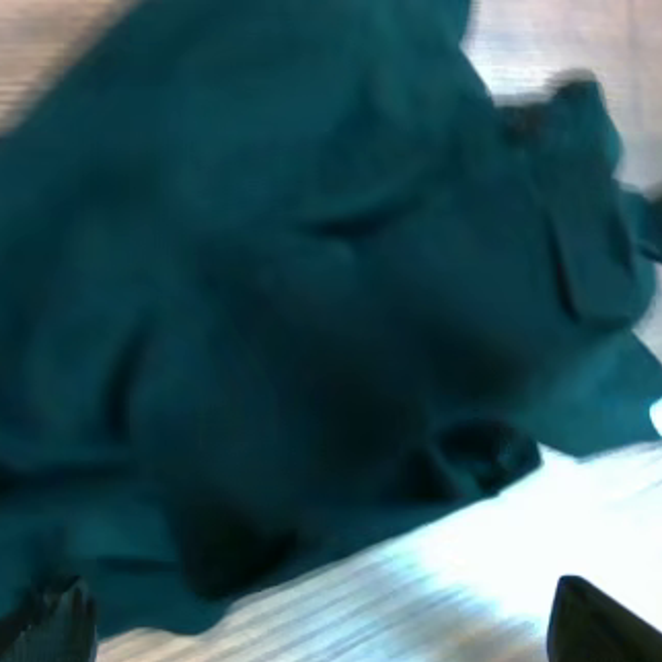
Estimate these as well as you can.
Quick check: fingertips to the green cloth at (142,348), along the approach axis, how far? roughly 0.145 meters
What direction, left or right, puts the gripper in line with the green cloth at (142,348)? left
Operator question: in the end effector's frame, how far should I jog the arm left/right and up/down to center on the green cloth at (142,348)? left: 0.065 meters; down: 0.024 meters
